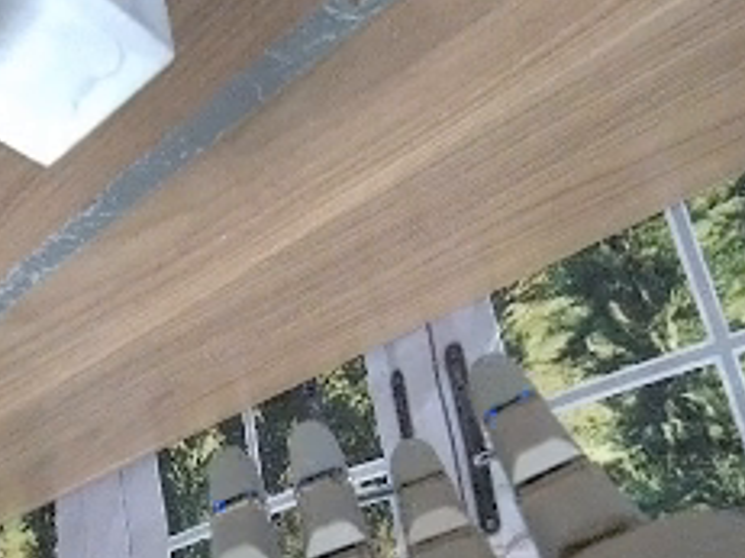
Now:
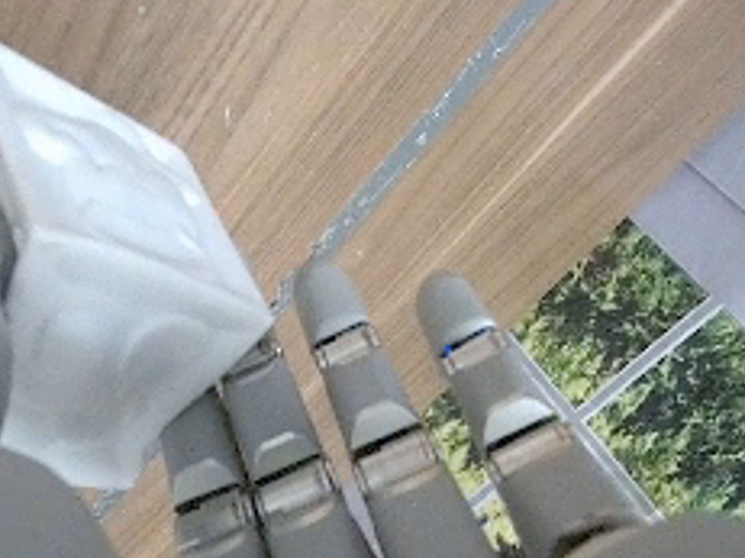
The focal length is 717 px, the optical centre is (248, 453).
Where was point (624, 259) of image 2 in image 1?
out of view
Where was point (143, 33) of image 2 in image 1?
out of view
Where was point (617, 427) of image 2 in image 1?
out of view
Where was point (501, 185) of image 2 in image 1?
out of view
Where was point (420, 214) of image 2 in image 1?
out of view
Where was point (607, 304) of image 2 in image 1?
out of view
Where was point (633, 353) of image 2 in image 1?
out of view
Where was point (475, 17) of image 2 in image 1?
out of view
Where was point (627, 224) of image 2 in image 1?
out of view
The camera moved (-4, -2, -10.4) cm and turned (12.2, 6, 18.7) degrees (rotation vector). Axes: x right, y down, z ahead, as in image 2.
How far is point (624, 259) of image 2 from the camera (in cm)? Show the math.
Match in image 1: out of view, so can't triangulate
Depth by eye ~ 53.2 cm
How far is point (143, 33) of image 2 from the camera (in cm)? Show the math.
Match in image 1: out of view, so can't triangulate
Depth by eye ~ 23.2 cm
